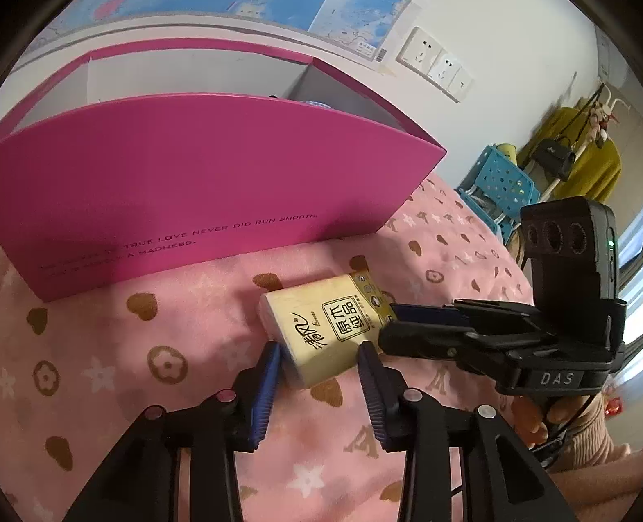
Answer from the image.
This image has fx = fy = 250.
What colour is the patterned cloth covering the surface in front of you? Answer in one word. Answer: Pink
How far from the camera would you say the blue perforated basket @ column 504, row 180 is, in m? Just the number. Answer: 0.672
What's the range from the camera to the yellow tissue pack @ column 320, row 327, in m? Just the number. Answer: 0.122
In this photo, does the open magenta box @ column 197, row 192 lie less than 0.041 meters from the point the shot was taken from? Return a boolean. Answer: False
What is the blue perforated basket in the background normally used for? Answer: Holding or storing things
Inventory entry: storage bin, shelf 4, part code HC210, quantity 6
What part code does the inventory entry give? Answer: HC210
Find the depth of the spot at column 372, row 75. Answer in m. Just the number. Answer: 0.348
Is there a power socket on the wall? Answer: Yes, there are sockets on the white wall.
